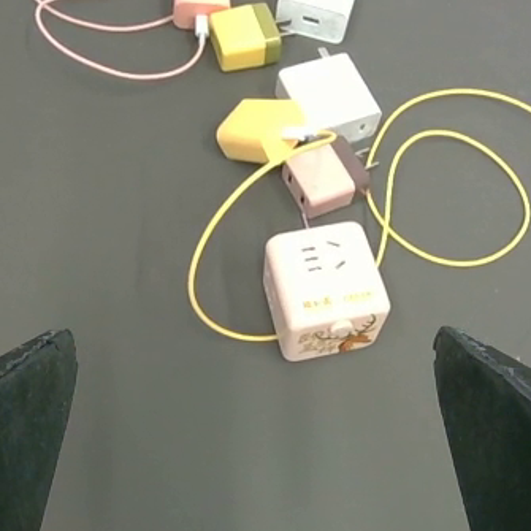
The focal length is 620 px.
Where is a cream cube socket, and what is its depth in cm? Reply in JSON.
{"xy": [325, 292], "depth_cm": 32.4}
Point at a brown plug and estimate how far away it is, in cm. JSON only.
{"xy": [320, 179], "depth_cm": 39.4}
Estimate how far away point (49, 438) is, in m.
0.132
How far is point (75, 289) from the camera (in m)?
0.381
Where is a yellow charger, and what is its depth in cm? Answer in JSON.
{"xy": [257, 129], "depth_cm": 39.6}
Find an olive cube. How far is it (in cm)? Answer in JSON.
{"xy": [244, 35], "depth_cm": 44.2}
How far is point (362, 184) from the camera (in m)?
0.398
